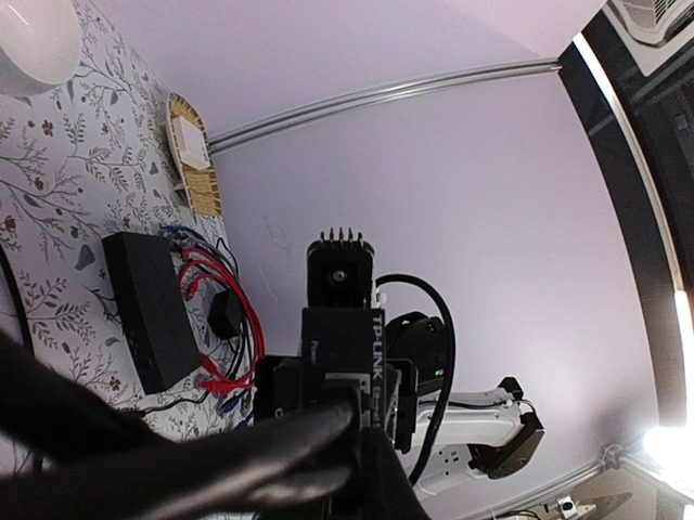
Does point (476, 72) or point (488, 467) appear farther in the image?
point (476, 72)

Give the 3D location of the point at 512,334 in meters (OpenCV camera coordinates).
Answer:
(0.379, 0.178, 0.760)

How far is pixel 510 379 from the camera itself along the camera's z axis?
431 millimetres

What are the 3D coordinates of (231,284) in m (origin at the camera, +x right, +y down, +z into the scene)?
(-0.184, 0.048, 0.586)

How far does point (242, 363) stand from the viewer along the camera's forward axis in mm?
574

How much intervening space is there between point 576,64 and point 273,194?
2.393 metres

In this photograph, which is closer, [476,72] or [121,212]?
[121,212]

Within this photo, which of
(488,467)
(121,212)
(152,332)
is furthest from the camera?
(488,467)

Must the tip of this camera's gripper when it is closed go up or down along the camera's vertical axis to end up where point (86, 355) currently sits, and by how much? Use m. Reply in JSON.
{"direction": "down", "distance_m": 0.030}

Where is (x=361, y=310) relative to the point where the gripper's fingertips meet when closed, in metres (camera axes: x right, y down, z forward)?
(0.005, -0.035, 0.016)

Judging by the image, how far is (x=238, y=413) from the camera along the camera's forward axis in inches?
19.74

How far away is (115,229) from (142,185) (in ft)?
0.345

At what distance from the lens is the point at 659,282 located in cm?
163.8

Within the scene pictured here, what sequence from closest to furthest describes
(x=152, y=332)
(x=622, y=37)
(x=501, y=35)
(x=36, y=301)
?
(x=36, y=301) < (x=152, y=332) < (x=501, y=35) < (x=622, y=37)

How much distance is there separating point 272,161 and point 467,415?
0.672m

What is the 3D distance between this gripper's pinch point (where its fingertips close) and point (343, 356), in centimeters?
2.5

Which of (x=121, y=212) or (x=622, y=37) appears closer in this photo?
(x=121, y=212)

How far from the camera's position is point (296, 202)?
0.807 meters

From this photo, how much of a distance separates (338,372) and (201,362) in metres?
0.355

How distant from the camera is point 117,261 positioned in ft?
1.015

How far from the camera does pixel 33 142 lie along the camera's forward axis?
0.225 metres

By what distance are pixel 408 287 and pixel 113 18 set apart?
2.392 feet

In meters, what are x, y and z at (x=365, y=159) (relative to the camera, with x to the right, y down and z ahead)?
(0.050, -0.215, 0.815)

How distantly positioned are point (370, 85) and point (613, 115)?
1.983 meters

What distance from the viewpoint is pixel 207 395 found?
0.435 metres

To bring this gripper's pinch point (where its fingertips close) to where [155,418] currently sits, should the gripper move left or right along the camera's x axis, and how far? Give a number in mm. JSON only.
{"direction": "left", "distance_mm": 186}

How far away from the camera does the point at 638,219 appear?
1802 millimetres
